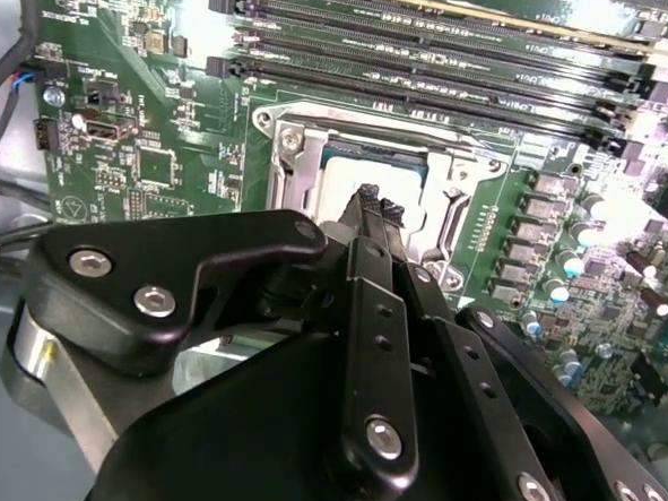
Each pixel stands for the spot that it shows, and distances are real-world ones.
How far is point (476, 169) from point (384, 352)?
120 millimetres

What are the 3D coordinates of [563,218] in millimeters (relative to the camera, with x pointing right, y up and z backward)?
(96, 13, -187)

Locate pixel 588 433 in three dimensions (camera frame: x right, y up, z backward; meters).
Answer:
(0.051, -0.036, -0.088)

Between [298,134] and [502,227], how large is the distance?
9.4cm

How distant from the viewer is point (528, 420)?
0.10m

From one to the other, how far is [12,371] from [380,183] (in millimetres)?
135

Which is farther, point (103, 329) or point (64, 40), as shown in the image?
point (64, 40)

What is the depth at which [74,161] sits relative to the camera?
19.6 cm

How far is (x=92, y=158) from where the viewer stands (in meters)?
0.20

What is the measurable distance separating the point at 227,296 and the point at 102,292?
3.2 centimetres

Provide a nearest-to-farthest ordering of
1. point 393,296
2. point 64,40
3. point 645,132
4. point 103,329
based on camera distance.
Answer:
point 103,329 < point 393,296 < point 645,132 < point 64,40

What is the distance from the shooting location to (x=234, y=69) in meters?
0.16

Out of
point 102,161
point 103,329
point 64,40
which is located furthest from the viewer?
point 102,161

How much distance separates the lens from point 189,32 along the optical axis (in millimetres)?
167

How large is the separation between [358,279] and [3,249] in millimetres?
220

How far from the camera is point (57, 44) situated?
174 millimetres

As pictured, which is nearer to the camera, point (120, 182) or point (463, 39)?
point (463, 39)

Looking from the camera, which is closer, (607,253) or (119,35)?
(119,35)

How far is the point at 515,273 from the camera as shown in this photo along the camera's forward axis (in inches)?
7.62

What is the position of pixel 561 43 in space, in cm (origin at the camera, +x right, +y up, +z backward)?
(8.0, 7.2, -15.5)

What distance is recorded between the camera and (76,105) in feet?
0.60

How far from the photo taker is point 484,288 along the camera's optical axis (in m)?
0.21
